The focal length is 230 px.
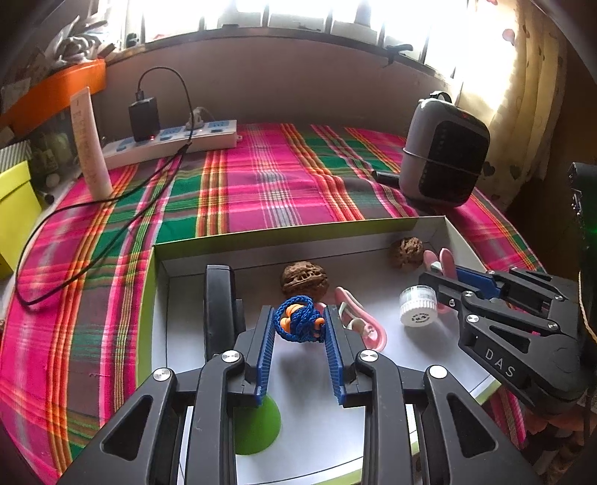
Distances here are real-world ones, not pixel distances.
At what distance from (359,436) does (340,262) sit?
12.5cm

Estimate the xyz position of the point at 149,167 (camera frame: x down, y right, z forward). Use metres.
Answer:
(-0.123, -0.214, 0.263)

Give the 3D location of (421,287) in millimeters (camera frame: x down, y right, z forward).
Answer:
(23, 82, 137)

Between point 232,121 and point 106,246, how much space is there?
280 millimetres

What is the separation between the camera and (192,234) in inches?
7.16

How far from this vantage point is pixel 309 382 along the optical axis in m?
0.116

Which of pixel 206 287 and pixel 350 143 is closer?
pixel 206 287

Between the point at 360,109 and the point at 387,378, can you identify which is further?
the point at 360,109

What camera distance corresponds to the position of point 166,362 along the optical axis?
0.359ft

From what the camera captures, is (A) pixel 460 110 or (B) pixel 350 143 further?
(B) pixel 350 143

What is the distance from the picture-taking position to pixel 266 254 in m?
0.158

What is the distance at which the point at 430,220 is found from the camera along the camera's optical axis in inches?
7.16

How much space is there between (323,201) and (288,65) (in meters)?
0.377

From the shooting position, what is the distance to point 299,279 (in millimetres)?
137

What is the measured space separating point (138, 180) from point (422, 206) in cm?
36.8

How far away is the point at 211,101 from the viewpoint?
0.389m

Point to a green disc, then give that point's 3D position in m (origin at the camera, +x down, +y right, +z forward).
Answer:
(258, 425), at (0.070, -0.016, 0.073)

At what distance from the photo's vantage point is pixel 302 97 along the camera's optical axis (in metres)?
0.429
